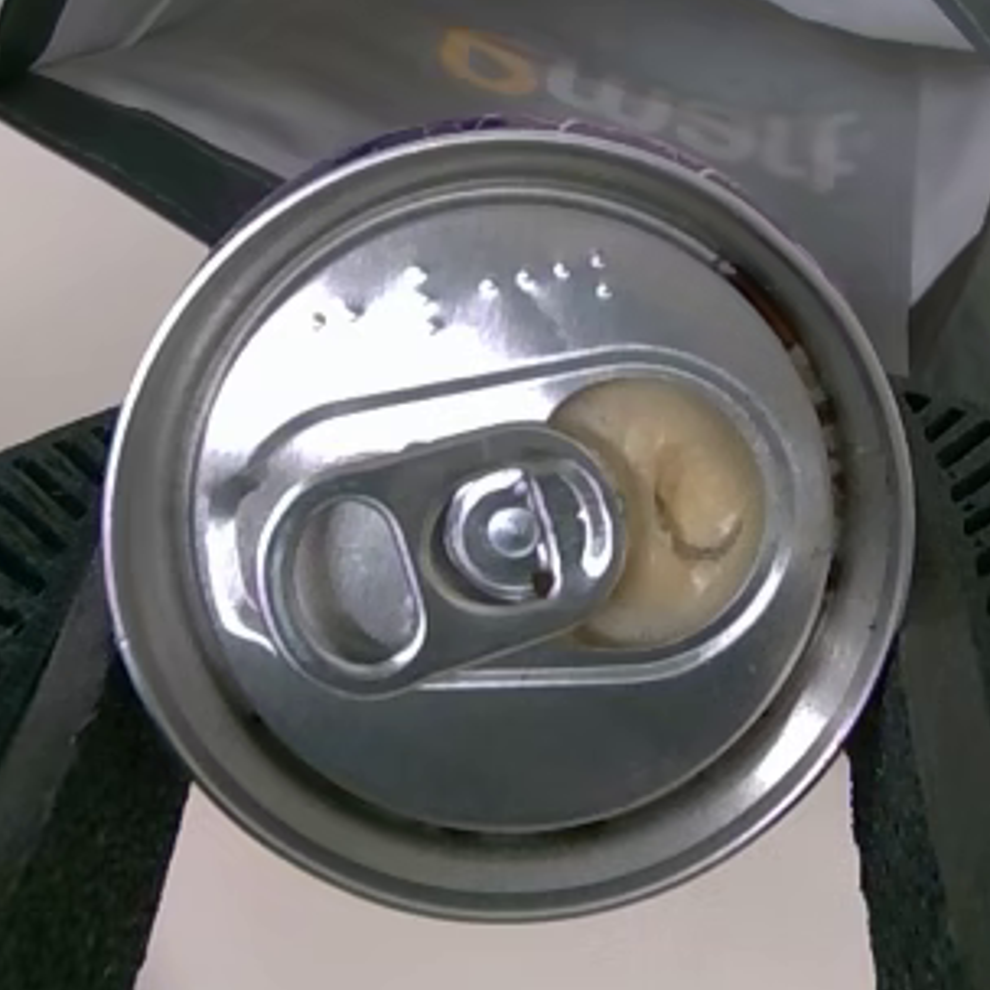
would the can be more than 0.1 meters across
Answer:
Nope.
What's the z-distance of the can from the camera, in metres?
Answer:
0.086 meters.
